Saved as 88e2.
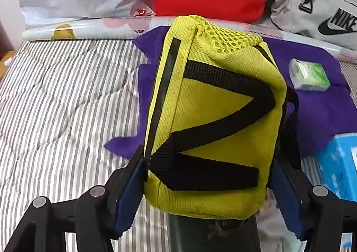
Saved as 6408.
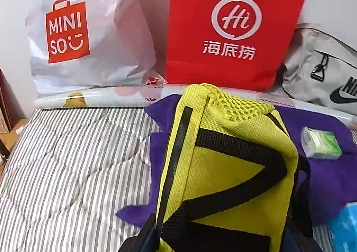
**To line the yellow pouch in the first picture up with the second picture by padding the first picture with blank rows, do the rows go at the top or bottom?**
Top

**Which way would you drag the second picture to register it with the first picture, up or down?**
Up

